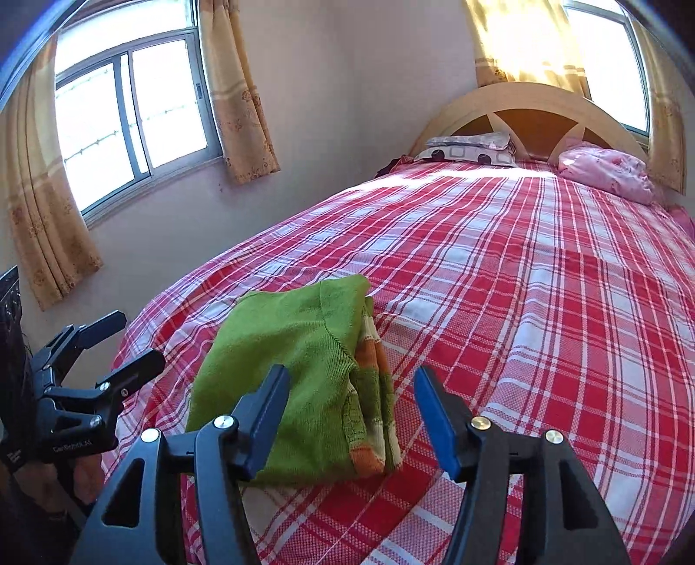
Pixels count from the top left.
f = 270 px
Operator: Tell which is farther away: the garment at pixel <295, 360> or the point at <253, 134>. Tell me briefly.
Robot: The point at <253, 134> is the more distant one.
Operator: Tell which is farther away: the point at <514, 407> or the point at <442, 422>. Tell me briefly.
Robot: The point at <514, 407> is the more distant one.
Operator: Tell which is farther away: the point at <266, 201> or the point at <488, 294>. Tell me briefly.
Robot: The point at <266, 201> is the more distant one.
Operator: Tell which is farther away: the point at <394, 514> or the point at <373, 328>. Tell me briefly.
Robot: The point at <373, 328> is the more distant one.
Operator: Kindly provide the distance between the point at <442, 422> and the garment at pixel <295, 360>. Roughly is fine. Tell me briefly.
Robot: roughly 7 in
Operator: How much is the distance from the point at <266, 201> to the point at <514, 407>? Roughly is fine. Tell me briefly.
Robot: The distance is about 65 in.
